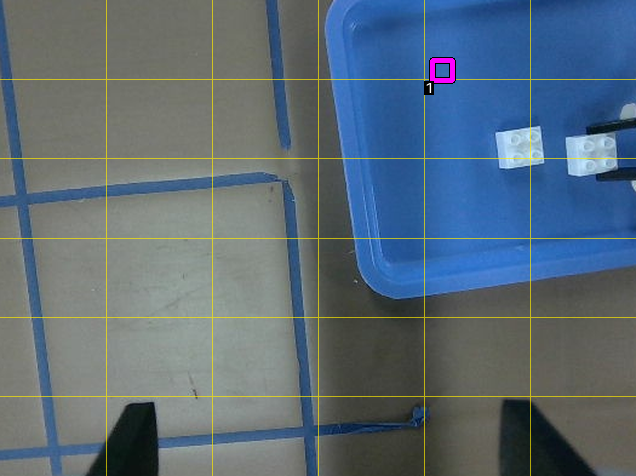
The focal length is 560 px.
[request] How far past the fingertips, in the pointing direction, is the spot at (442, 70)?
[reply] 13.8 in
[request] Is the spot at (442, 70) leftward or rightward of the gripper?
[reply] right
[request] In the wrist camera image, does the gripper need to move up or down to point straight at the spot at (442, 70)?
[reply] up
